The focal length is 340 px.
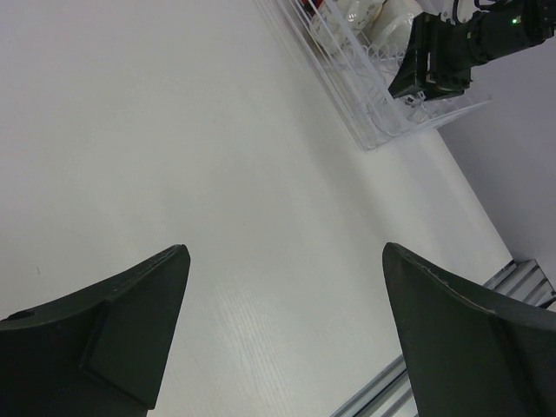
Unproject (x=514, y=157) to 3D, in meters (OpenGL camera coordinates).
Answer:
(0.480, 0.106, -0.693)

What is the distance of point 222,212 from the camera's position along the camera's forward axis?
0.434 metres

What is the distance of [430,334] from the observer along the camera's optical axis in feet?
0.326

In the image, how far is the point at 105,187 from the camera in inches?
15.00

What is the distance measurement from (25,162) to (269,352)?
0.338m

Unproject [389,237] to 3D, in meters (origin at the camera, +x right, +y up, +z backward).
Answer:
(0.174, -0.046, -0.550)

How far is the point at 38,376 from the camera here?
0.203 ft

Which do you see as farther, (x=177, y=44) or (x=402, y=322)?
(x=177, y=44)

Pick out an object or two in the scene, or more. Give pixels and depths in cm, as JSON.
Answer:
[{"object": "rack", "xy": [373, 130], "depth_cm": 63.6}]

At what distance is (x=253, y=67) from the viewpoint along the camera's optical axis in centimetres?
55.7

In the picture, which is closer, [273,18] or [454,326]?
[454,326]

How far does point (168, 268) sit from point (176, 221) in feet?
0.952

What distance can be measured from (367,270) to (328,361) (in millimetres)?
146

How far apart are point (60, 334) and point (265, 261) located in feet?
1.222

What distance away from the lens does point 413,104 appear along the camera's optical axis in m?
0.585

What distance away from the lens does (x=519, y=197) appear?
71.0 centimetres

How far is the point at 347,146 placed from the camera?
58.7cm

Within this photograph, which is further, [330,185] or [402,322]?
[330,185]
